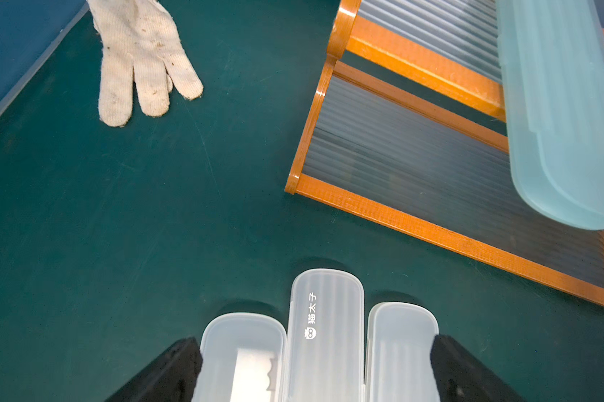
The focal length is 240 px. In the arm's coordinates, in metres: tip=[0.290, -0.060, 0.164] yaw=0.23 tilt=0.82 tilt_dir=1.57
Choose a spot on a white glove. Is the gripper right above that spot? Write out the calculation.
White glove: pixel (138, 45)
Where the gripper would land: (278, 311)
Offset right in the picture ≈ -0.168 m
Offset up in the picture ≈ 0.261 m
Picture right, in the arm's axes = (cos(yaw), sin(yaw)) = (cos(0.23), sin(0.23)) = (0.974, 0.228)
Picture up, in the arm's axes = (-sin(yaw), cos(yaw)) = (-0.228, 0.974)
Move = offset right * picture right + offset up * picture up = -0.168 * (0.974, 0.228) + 0.261 * (-0.228, 0.974) = (-0.223, 0.216) m
Goal = tip + move = (0.290, -0.060) + (-0.223, 0.216) = (0.067, 0.156) m
Distance to move = sqrt((-0.223)^2 + 0.216^2) = 0.310 m
Lined up (within 0.02 m)? 0.310 >= 0.02, so no
